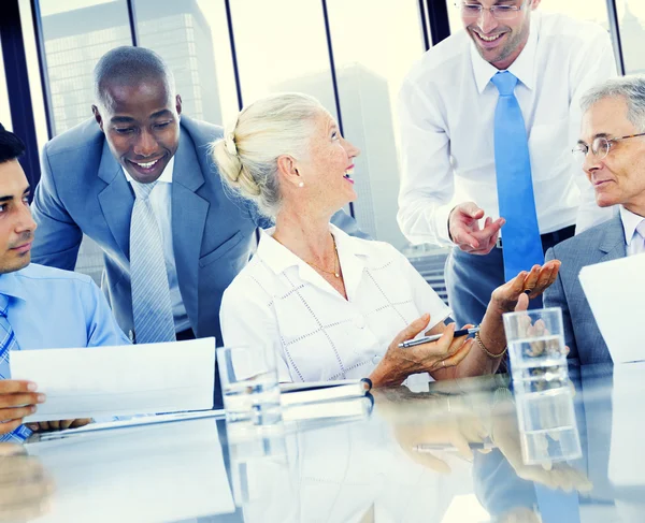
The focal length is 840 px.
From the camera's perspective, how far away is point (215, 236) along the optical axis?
3037mm

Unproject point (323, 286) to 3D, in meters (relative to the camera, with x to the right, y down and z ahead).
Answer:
(0.00, 0.06, 2.09)

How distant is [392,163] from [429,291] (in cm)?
176

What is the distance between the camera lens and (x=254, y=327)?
2018 millimetres

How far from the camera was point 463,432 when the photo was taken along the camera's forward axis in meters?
1.03

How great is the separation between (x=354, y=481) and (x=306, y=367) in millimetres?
1210

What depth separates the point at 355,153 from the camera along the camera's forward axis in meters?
2.26

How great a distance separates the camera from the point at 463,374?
80.2 inches

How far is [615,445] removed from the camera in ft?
2.71

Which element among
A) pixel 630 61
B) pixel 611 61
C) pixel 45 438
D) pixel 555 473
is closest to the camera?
pixel 555 473

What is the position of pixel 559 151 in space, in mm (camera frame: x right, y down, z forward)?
(782, -362, 2768)

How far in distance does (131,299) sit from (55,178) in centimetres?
52

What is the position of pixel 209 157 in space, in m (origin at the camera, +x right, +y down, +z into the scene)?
(-0.41, -0.38, 3.04)

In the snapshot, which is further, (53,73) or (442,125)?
(53,73)

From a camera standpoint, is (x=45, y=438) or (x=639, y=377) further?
(x=45, y=438)

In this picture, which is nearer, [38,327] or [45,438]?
[45,438]

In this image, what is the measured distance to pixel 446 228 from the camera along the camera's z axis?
256 cm

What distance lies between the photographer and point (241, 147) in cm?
229

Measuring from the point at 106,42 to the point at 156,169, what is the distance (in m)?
1.24

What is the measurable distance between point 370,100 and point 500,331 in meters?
2.09

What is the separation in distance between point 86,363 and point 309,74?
2.54 m

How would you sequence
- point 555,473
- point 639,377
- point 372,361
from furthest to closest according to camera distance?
1. point 372,361
2. point 639,377
3. point 555,473

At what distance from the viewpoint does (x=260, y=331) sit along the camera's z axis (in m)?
2.02
